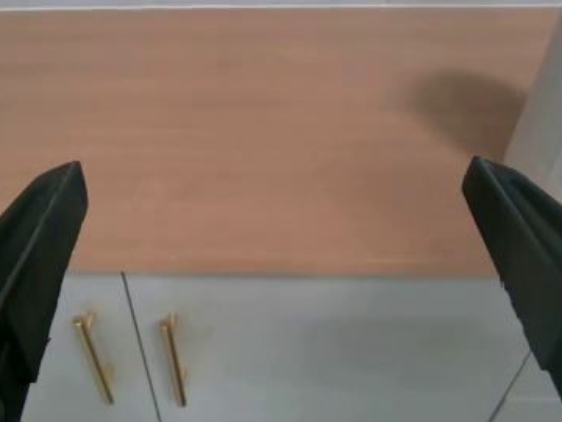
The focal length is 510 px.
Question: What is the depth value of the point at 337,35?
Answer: The depth is 822 millimeters.

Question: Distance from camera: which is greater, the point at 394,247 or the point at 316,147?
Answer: That would be the point at 316,147.

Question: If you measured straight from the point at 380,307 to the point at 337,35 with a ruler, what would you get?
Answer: approx 499 millimeters

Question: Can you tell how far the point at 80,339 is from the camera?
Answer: It's roughly 480 millimeters from the lens.

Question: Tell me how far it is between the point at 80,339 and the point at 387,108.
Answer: The distance is about 433 millimeters.

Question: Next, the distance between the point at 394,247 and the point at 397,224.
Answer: About 31 millimeters.

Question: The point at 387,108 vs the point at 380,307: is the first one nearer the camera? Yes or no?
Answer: no

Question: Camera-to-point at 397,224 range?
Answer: Estimated at 464 millimeters.

